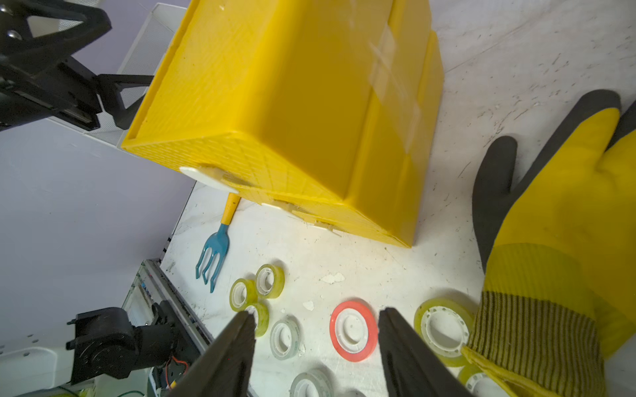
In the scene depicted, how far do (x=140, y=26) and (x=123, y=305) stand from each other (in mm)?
684

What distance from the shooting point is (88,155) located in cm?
51.2

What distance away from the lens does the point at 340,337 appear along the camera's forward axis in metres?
0.25

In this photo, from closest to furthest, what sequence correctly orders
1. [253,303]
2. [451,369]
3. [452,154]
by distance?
[451,369] < [452,154] < [253,303]

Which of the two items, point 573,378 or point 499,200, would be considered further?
point 499,200

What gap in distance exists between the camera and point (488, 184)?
203 millimetres

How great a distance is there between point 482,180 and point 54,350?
540 mm

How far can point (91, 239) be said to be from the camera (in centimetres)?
54.3

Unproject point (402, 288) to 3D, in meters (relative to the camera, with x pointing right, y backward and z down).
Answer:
(0.093, -0.234, 0.093)

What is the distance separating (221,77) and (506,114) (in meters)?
0.28

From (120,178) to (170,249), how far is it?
20.7cm

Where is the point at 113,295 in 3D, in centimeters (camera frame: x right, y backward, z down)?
(-53.7, -59.6, 25.6)

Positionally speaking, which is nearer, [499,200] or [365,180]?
[365,180]

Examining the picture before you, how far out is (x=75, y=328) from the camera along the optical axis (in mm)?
323

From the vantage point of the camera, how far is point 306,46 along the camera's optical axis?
9.5 centimetres

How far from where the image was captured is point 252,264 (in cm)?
38.0

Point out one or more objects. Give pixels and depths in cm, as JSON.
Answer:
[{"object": "orange-red roll", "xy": [352, 330], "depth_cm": 24.9}]

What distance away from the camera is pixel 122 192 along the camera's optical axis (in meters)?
0.57
